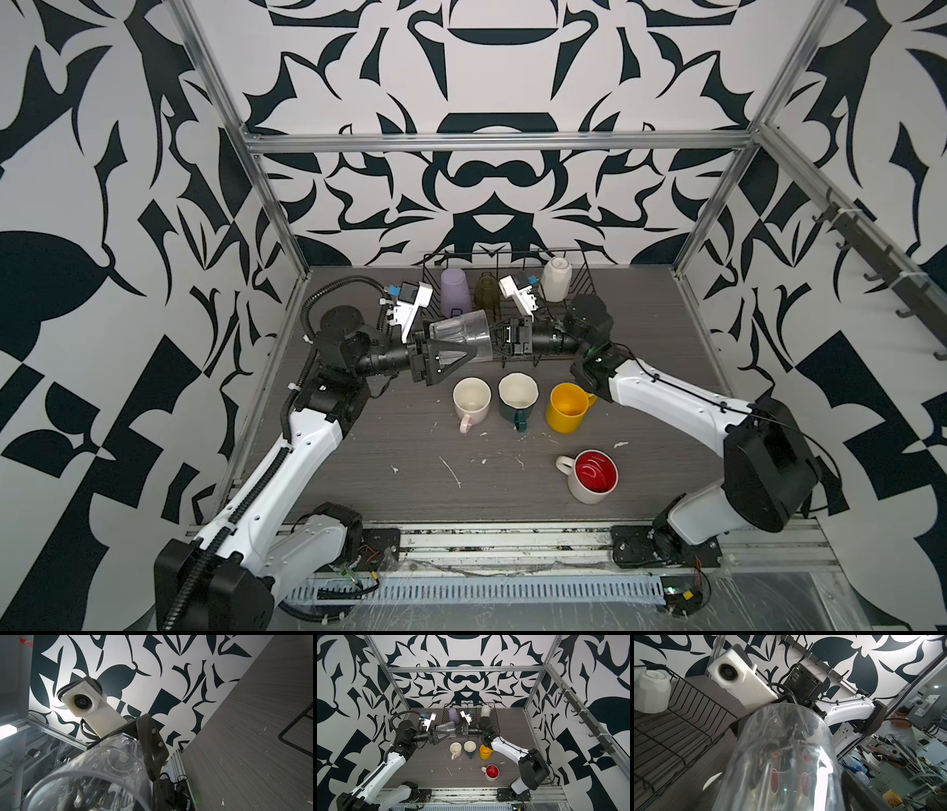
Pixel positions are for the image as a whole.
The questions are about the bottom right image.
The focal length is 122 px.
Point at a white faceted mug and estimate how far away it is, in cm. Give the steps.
Pixel: (651, 691)
Edge pixels: (647, 713), (655, 670)
Apparent span = √((655 − 647)² + (713 − 670)²) = 44 px
True span ≈ 12.8 cm
Distance = focal length × true span / apparent span = 122 × 12.8 / 44 = 35.5 cm
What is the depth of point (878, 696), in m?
0.688
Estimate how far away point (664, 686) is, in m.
0.378
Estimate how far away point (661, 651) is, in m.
0.511
